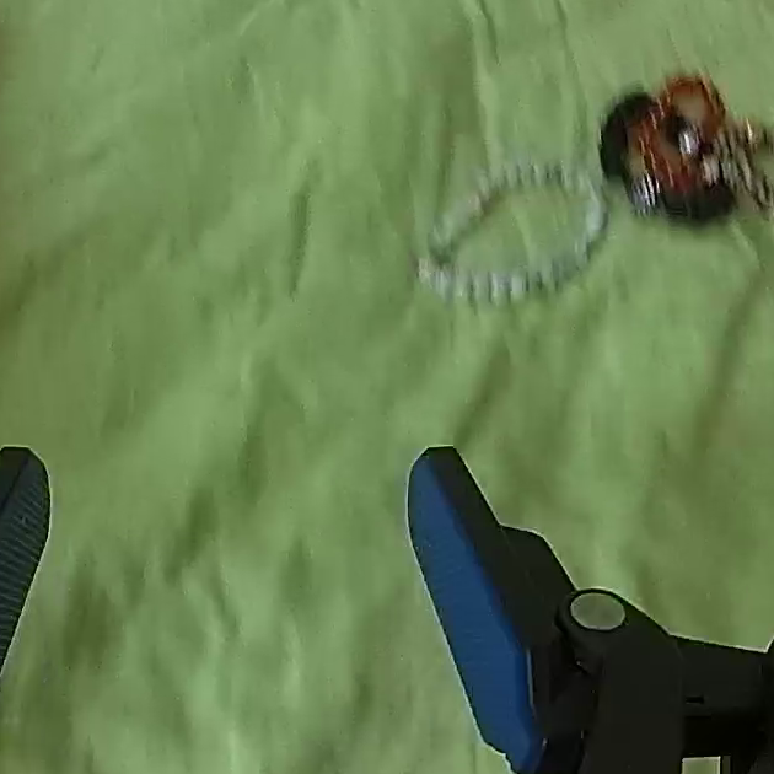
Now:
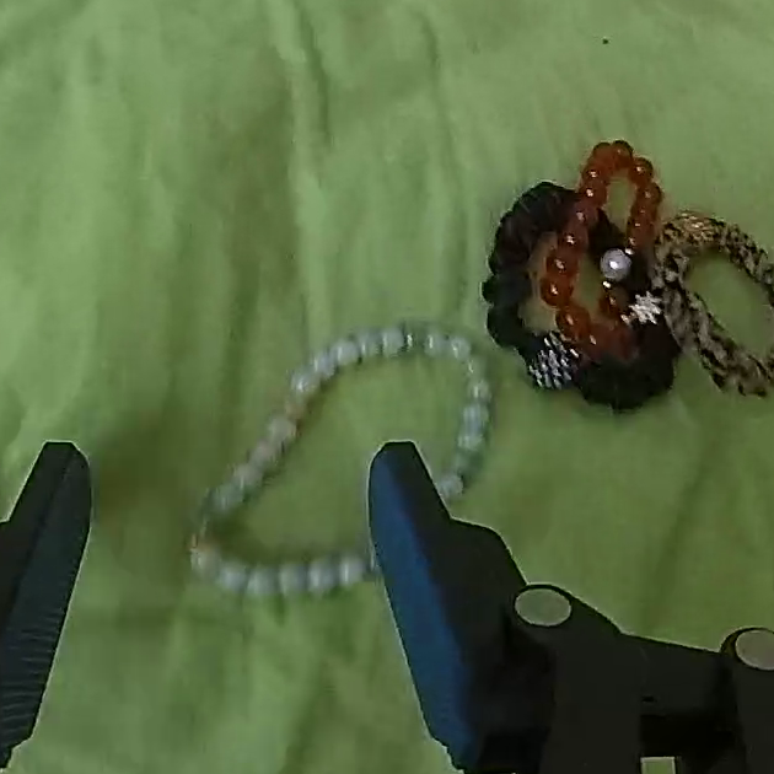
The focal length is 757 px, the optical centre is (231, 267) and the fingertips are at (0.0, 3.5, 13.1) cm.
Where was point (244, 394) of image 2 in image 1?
[450, 180]
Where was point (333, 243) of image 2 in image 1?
[501, 113]
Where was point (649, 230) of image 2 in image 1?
[714, 127]
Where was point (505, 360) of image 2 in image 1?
[614, 188]
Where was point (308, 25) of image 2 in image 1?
out of view
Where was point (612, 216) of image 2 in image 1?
[687, 117]
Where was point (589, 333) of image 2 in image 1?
[670, 179]
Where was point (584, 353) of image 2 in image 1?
[667, 190]
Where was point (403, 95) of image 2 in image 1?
[543, 40]
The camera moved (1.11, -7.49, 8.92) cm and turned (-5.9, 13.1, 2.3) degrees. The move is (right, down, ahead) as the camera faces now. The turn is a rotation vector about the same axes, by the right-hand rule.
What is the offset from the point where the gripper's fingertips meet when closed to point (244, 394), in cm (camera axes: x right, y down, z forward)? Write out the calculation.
Same point in image 1: (450, 180)
Lens distortion: small
Corrected for the turn = (450, 180) rotated by (5.9, -13.1, -2.3) degrees = (268, 99)
Disparity in y = 99 - 394 = -295 px
Pixels from centre = 99 - 267 = -168 px
Depth = (focal length · move down - pixels from centre · move ahead) / disparity = (757 · (-7.49) - (-168) · 8.92) / (-295) = (-5669.93 - (-1498.56)) / (-295) = -4171.37 / (-295) = 14.1 cm
Right of the camera = (x - centre x) · depth / focal length = (244 - 231) · 14.1 / 757 = 0.2 cm
Down from the camera = (y - centre y) · depth / focal length = (394 - 267) · 14.1 / 757 = 2.4 cm
From the fingertips = (right, down, depth) - fingertips = (0.2, 2.4, 14.1) - (0.0, 3.5, 13.1) = (0.2, -1.1, 1.0) cm
Is that point where the fingertips would close? maybe
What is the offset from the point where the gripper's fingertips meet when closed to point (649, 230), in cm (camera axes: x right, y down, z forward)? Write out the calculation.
Same point in image 1: (714, 127)
Lens distortion: too large to triangulate
Estimated depth ≈ 17.7 cm
Right of the camera ≈ 11.0 cm
Down from the camera ≈ -1.0 cm
From the fingertips = (right, down, depth) - fingertips = (11.0, -1.0, 17.7) - (0.0, 3.5, 13.1) = (11.0, -4.5, 4.6) cm
Is that point where the fingertips would close? no
